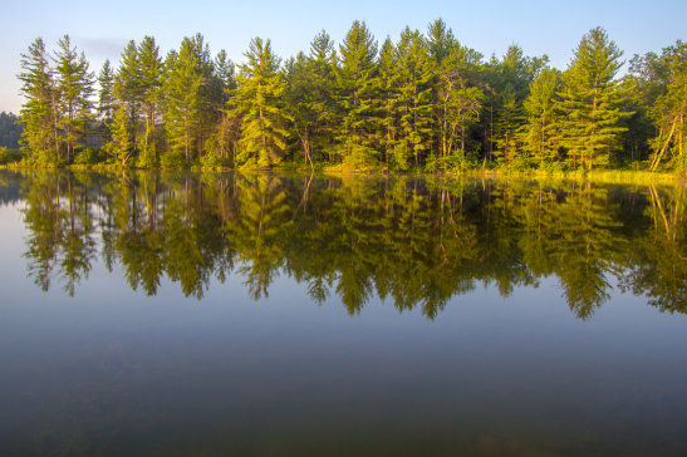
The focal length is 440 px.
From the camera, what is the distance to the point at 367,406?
3150mm

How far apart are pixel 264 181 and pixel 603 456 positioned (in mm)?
26500

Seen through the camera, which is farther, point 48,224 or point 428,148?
point 428,148

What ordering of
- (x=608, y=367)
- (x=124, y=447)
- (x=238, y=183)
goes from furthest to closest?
(x=238, y=183) → (x=608, y=367) → (x=124, y=447)

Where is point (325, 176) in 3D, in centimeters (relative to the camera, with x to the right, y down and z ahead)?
(-150, -440, 3662)

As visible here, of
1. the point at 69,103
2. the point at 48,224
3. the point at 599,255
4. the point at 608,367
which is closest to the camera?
the point at 608,367

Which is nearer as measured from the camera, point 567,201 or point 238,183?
point 567,201

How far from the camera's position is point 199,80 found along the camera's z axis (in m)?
43.4

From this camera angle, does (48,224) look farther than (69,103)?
No

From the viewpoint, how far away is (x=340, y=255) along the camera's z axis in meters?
7.73

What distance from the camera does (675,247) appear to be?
363 inches

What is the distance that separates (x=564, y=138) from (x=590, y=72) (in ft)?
19.3

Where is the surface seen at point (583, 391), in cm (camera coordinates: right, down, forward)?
(190, 129, 350)

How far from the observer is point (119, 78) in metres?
45.2

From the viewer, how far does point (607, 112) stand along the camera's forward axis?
3729 centimetres

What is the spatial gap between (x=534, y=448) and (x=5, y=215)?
13.9 m

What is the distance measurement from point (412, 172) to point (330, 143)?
955cm

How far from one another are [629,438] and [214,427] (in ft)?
8.93

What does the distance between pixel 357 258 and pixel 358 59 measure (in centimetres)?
3803

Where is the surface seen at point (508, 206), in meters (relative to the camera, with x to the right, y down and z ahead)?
(5.95, -0.80, 15.87)

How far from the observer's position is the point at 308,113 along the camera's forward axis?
45050mm

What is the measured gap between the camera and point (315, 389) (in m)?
3.35

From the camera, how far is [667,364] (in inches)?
159
